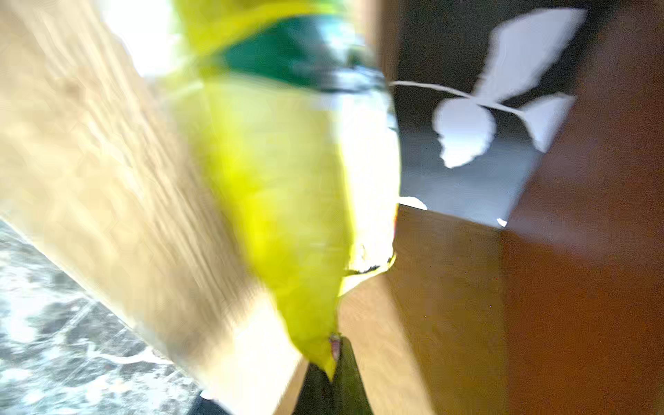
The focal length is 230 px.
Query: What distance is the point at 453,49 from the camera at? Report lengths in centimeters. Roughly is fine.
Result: about 23 cm
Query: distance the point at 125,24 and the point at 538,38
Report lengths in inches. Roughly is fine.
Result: about 12 in
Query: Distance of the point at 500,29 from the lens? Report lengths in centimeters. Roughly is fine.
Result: about 21 cm
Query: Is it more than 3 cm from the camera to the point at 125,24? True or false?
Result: true
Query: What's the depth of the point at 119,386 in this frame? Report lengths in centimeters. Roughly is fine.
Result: about 23 cm
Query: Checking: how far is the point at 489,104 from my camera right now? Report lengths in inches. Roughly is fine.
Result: about 10 in
